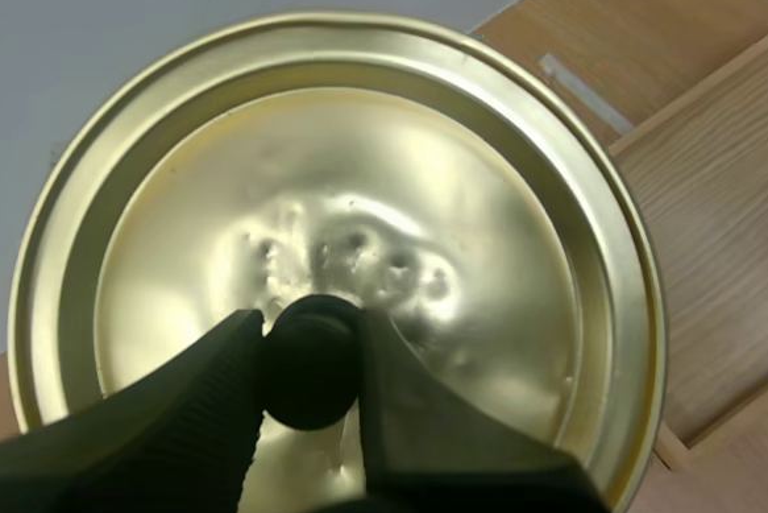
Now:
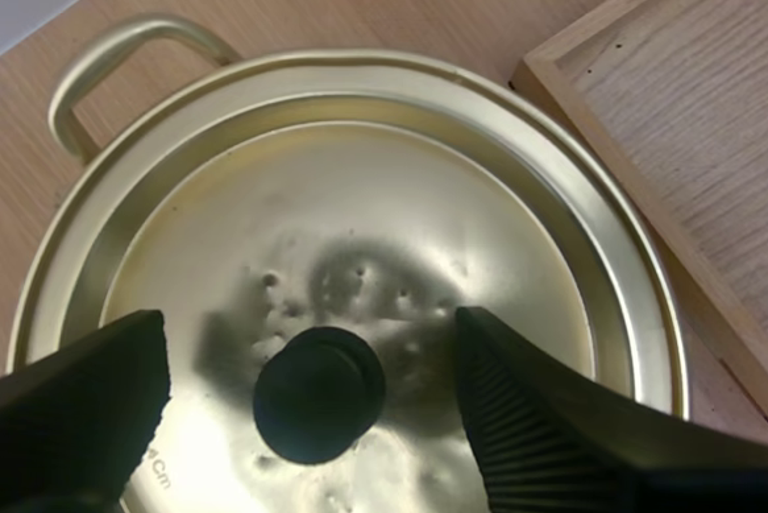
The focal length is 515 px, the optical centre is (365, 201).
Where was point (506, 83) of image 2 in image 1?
hidden
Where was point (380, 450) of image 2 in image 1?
hidden
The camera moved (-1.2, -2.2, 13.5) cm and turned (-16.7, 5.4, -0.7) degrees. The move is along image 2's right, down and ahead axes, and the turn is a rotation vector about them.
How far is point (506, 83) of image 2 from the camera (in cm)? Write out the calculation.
Same point in image 1: hidden, so can't triangulate
Estimated depth ~ 21.2 cm
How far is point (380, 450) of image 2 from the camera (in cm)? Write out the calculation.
Same point in image 1: hidden, so can't triangulate
Estimated depth ~ 12.4 cm
